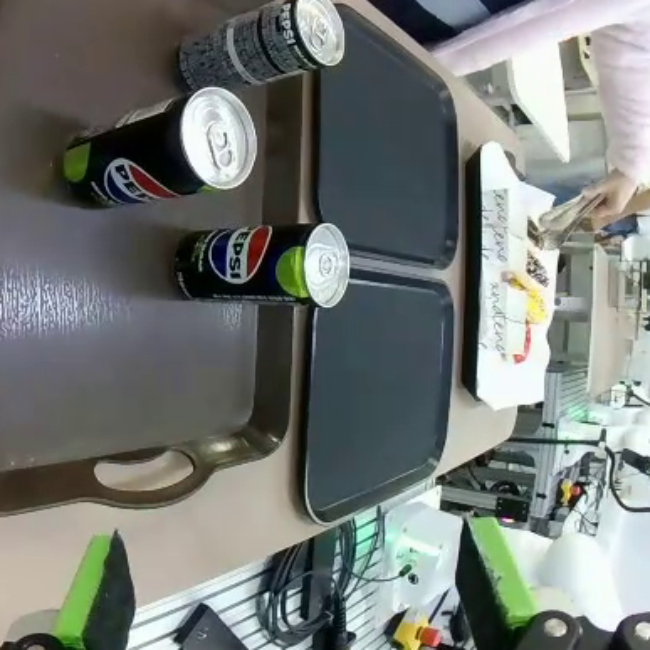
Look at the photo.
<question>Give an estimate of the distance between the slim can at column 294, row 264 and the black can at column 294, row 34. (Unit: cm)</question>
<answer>14.1 centimetres</answer>
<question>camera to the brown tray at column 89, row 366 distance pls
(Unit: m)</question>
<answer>0.383 metres</answer>
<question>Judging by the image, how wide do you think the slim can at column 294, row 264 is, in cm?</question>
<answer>4.7 centimetres</answer>
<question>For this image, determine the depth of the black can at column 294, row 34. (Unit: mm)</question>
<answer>331 millimetres</answer>
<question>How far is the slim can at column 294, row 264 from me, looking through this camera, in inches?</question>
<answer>13.7 inches</answer>
